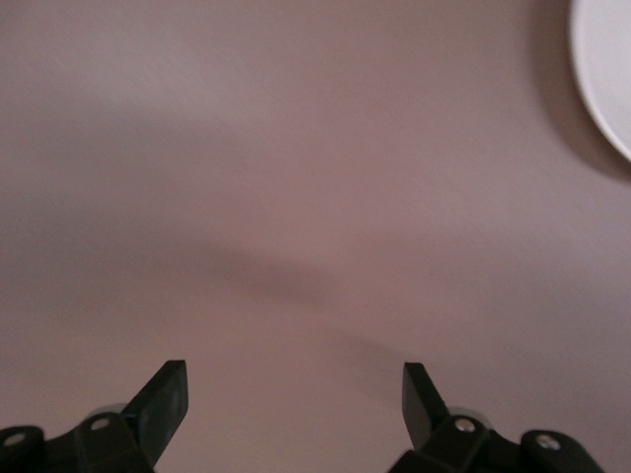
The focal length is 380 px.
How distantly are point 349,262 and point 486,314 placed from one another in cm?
10.0

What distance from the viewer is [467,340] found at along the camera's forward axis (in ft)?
0.862

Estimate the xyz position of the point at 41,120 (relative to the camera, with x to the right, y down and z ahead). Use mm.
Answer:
(-186, -81, 255)

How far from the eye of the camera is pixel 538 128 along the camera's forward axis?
23.5 cm

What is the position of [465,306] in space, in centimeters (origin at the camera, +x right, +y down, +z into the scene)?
(10.0, 4.5, 25.9)

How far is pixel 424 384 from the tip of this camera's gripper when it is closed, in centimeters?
5.9

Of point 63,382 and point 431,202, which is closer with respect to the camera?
point 431,202

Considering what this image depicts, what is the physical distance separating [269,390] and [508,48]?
276 mm

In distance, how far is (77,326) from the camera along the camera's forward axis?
0.918 feet

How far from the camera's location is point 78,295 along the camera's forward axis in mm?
275

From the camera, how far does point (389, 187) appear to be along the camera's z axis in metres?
0.248

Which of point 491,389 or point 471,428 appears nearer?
point 471,428

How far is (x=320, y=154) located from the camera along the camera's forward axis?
0.810 ft

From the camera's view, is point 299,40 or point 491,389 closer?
point 299,40

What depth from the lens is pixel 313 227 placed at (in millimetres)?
256

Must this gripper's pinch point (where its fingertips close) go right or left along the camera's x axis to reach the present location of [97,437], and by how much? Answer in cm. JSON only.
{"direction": "left", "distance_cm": 4.8}

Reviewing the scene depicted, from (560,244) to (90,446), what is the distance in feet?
0.879

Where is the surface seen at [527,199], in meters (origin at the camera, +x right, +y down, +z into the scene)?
(0.134, -0.026, 0.243)

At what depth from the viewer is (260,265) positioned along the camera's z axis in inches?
10.35

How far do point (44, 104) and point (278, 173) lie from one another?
164 mm

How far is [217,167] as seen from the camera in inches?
9.95

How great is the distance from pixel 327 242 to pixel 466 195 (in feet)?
0.312

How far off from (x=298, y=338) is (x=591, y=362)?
0.663 ft

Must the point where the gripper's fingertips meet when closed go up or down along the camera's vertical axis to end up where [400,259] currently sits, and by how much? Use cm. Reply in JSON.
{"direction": "up", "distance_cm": 5.0}

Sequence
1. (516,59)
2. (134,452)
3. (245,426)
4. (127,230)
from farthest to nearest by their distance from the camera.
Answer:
(245,426) → (127,230) → (516,59) → (134,452)

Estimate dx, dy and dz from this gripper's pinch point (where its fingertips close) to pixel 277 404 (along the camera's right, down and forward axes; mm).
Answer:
(-20, 58, 116)

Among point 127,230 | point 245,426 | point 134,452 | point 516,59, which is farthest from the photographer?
point 245,426
